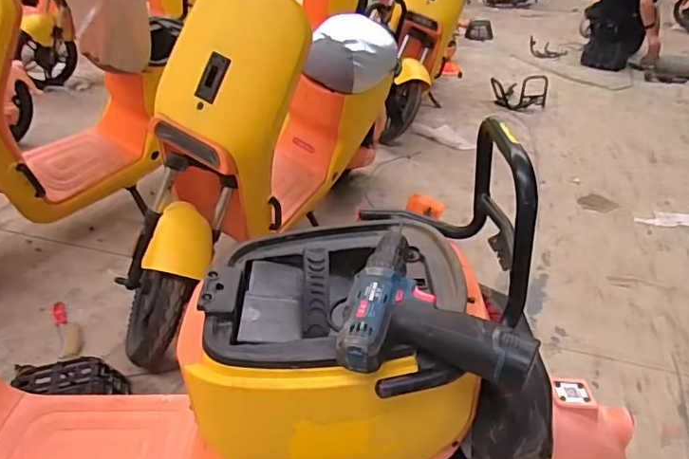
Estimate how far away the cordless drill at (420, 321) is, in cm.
56.1
